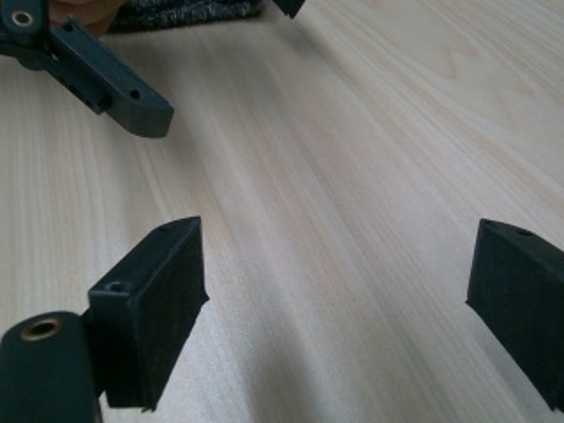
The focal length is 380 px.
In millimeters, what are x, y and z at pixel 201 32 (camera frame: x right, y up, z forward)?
(-49, 110, 238)

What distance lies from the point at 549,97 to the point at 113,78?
0.185 metres

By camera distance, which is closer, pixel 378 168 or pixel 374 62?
pixel 378 168

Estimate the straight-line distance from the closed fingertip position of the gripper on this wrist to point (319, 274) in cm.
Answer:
3.0

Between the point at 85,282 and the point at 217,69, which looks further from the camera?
the point at 217,69

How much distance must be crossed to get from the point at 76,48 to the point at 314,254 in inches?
4.14

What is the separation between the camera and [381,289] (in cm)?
13.1

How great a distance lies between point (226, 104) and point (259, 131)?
0.028 meters

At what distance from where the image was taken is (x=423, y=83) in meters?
0.187

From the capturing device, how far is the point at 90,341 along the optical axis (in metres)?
0.066

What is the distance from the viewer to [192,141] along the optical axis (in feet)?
0.606

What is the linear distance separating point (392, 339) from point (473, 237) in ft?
0.164

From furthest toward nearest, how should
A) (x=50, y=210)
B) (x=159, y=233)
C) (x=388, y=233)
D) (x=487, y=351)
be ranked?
(x=50, y=210) > (x=388, y=233) > (x=487, y=351) > (x=159, y=233)

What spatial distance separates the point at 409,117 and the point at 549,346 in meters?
0.127

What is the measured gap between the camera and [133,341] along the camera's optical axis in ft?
0.216

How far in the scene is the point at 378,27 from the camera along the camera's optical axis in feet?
0.721

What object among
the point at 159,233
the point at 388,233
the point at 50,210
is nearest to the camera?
the point at 159,233

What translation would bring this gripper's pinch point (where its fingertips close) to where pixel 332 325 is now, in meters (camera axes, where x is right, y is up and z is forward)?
(0.003, -0.031, 0.015)

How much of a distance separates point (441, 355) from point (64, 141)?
0.195 metres

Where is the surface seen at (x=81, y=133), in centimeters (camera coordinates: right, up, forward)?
(-10.1, 4.0, 19.8)

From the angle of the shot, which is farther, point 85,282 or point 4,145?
point 4,145

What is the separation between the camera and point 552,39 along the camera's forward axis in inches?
7.66

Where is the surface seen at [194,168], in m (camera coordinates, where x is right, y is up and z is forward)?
(-0.039, 0.019, 0.175)

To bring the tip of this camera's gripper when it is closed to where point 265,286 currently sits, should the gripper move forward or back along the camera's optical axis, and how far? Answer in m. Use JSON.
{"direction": "forward", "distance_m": 0.026}

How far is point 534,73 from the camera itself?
0.598 ft

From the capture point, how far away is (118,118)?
134mm

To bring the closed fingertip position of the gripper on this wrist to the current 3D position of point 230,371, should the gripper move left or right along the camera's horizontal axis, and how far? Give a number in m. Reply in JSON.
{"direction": "left", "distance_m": 0.031}
